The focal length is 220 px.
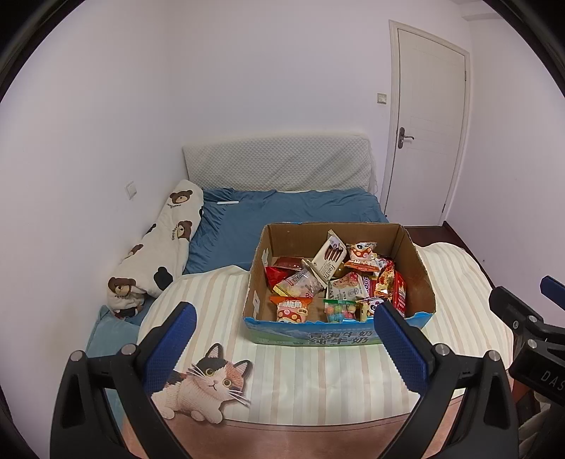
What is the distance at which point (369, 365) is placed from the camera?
323 mm

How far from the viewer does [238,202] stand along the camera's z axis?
151.3cm

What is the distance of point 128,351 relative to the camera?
0.200 feet

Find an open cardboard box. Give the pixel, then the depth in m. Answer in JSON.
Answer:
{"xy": [420, 268], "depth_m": 0.369}

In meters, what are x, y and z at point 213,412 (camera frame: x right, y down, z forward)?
(-0.116, 0.293, 0.259)

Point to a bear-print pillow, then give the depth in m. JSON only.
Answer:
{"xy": [155, 254], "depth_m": 0.951}

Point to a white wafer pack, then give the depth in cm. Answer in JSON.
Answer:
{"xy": [330, 259], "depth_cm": 46.3}

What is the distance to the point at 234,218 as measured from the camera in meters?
1.372

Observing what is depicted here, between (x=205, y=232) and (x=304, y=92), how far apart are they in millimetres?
1164

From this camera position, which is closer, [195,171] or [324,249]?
[324,249]

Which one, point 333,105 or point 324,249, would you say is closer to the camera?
point 324,249

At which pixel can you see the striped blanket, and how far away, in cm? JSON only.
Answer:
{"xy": [300, 374], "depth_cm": 32.8}

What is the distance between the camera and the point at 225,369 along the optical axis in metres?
0.325

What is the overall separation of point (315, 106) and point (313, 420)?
164.0 centimetres

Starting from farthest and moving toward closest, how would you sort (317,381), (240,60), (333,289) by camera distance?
1. (240,60)
2. (333,289)
3. (317,381)

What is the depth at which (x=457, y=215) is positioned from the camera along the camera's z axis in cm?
161.3

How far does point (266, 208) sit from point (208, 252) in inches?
20.00

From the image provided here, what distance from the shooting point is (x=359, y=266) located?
1.398 ft

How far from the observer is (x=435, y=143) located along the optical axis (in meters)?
1.378

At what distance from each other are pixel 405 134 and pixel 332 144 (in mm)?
619

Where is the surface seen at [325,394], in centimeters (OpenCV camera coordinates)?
(7.2, 27.1, 29.5)
